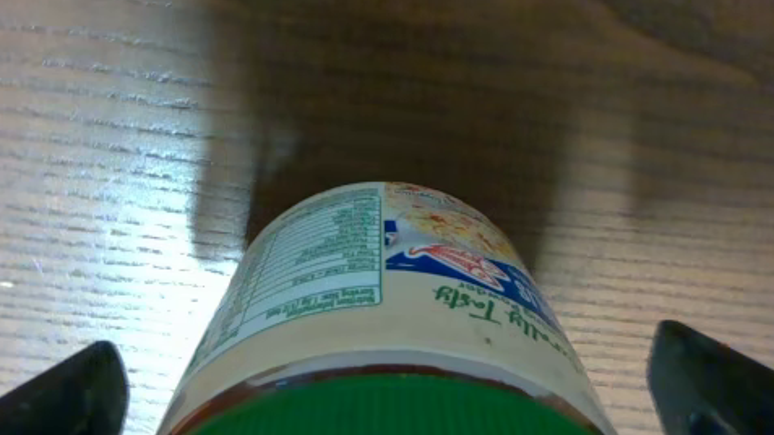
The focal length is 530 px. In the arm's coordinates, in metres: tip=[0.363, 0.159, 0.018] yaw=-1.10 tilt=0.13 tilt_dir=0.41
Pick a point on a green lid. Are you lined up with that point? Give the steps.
Green lid: at (370, 426)
Where the gripper would land: (373, 300)
Error right in the image ~ -0.001 m
Error up in the image ~ 0.023 m (measured parallel to the ground, though from here the point appears below the landing spot)
Image right, in the arm's axes = (cos(yaw), sin(yaw)) = (cos(-1.10), sin(-1.10)) = (0.454, -0.891)
Image up, in the arm's axes = (-sin(yaw), cos(yaw)) = (0.891, 0.454)
Move = error right * image right + error up * image up = -0.001 * (0.454, -0.891) + 0.023 * (0.891, 0.454) = (0.020, 0.011) m
Target = tip + move = (0.363, 0.159) + (0.020, 0.011) = (0.383, 0.170) m
Distance to move = sqrt(0.020**2 + 0.011**2) = 0.023 m
Lined up (within 0.02 m)? 0.023 >= 0.02, so no
